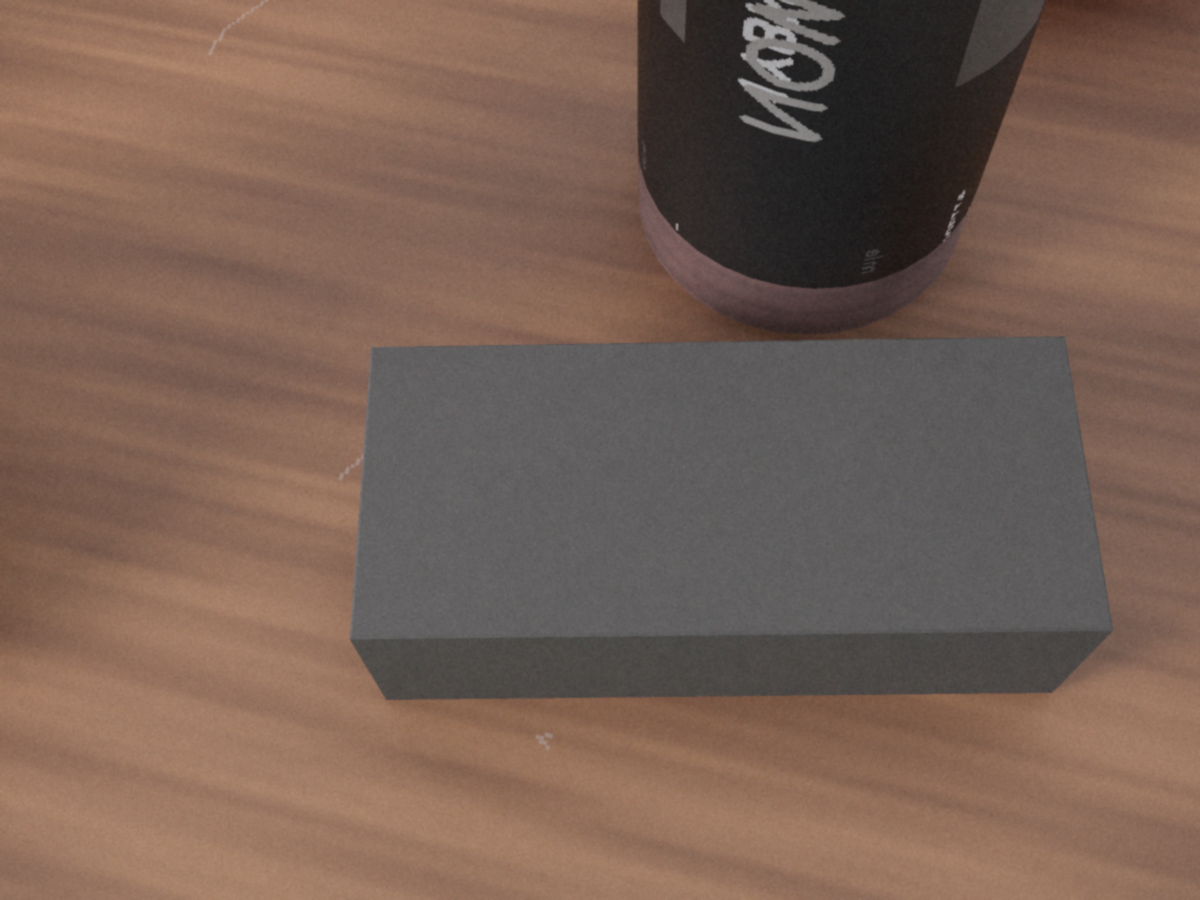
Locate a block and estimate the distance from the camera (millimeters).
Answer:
[725,520], 194 millimeters

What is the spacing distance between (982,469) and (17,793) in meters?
0.15

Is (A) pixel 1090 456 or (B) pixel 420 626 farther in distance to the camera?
(A) pixel 1090 456

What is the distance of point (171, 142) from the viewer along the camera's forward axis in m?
0.26

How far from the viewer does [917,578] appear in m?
0.19

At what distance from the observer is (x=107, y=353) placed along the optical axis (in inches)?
9.57

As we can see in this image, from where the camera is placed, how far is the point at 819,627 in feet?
0.61

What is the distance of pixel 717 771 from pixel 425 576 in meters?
0.05

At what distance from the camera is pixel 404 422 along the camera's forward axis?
20.1 cm

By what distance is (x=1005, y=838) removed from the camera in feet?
0.67

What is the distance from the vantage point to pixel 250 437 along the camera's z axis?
0.773 ft

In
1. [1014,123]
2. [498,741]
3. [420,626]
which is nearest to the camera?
[420,626]

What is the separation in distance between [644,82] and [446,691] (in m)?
0.10

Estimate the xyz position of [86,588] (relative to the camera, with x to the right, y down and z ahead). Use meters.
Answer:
(-0.081, 0.022, 0.225)

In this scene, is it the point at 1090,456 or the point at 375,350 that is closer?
the point at 375,350

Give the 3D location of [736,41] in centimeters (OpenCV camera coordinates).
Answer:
(1.8, -5.3, 18.3)

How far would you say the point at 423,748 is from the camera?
0.698 ft

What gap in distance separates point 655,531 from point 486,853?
55 millimetres
